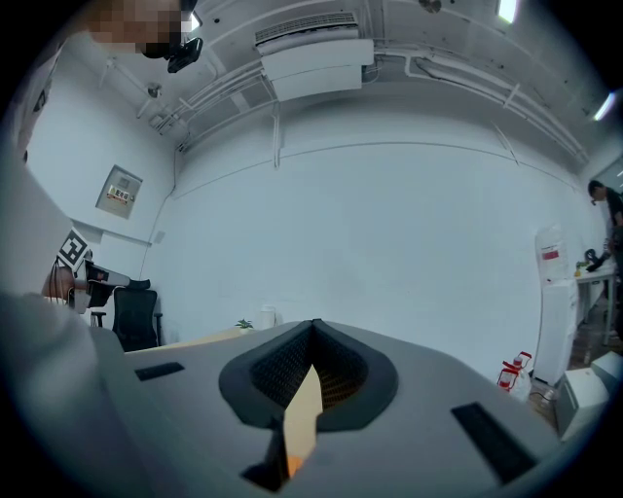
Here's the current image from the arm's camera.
Q1. Give an estimate of the distance between pixel (306, 273) and pixel (253, 171). Answer in m.
A1. 1.021 m

Q2. how far apart pixel (205, 271) and pixel (271, 323)
Answer in m.
A2. 0.768 m

Q3. I'd like the distance from the camera to pixel (306, 273). Answer in m.
A3. 0.885 m

Q4. Along the viewing direction, how far away is pixel (389, 131)? Answer in m.
A4. 0.975 m

Q5. Any idea how far pixel (319, 203) is from pixel (401, 235)? Answer in m.
A5. 0.558 m

Q6. Range to pixel (271, 323)? Answer in m.
A6. 0.764 m

Q7. How far from the camera would you say pixel (205, 271) is? Answer in m.
A7. 1.073 m

